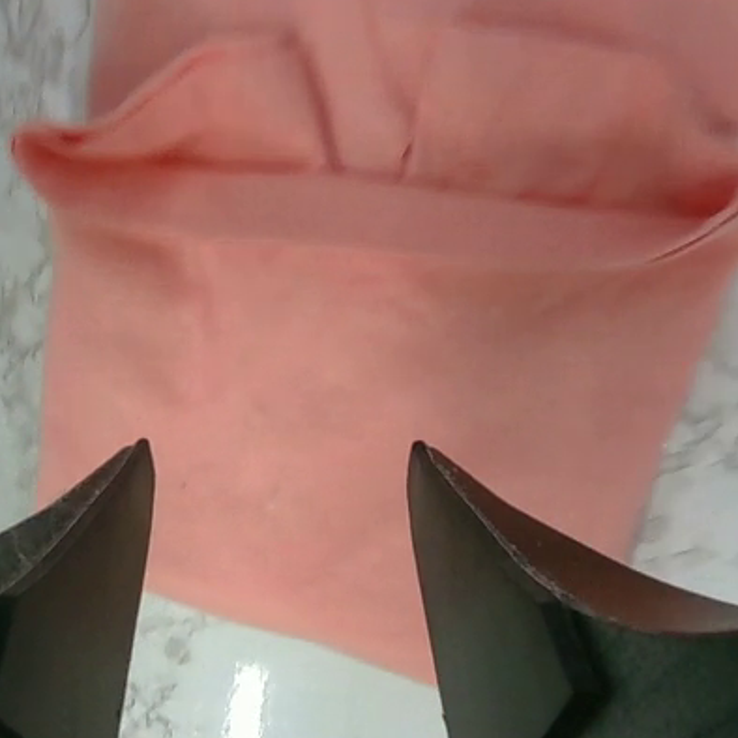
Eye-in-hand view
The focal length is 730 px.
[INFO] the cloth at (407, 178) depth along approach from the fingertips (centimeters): 11.0
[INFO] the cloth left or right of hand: right
